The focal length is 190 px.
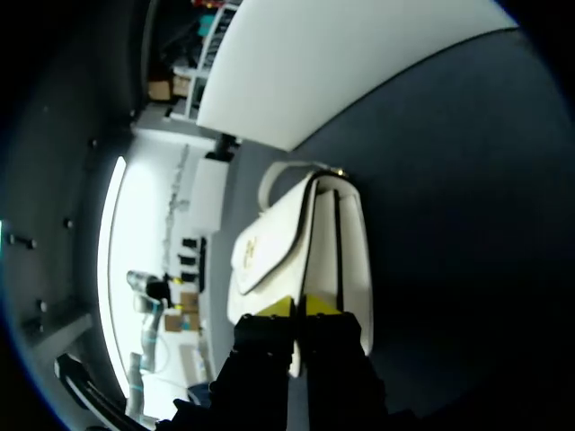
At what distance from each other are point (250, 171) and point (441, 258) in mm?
459

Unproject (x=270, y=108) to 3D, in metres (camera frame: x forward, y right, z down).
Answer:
(0.186, -0.029, -0.130)

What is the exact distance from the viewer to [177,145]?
2770 mm

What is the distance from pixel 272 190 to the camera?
0.313 meters

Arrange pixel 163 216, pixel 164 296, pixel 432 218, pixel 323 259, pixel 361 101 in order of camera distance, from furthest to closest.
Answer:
1. pixel 163 216
2. pixel 164 296
3. pixel 361 101
4. pixel 323 259
5. pixel 432 218

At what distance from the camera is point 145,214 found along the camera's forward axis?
92.34 inches

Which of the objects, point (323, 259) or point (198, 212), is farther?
point (198, 212)

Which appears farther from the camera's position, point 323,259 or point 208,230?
point 208,230

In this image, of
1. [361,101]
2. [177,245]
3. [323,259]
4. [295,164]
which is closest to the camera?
[323,259]

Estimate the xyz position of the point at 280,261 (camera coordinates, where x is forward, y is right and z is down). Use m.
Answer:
(0.133, -0.011, 0.028)

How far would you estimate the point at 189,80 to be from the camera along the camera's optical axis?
2.010 meters

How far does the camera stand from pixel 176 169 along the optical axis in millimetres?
2105

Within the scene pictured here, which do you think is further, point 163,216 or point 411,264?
point 163,216

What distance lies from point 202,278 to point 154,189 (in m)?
1.832

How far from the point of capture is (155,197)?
2479mm

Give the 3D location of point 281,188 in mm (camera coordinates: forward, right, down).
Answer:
(283, -23, -52)

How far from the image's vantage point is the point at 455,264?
0.079m

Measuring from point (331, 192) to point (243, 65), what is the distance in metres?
0.142

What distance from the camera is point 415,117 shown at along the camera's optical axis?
0.108 meters

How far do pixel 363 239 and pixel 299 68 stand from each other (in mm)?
159

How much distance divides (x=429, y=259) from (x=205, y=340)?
3178 mm

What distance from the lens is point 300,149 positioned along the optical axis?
253mm

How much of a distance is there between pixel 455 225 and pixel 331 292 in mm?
90
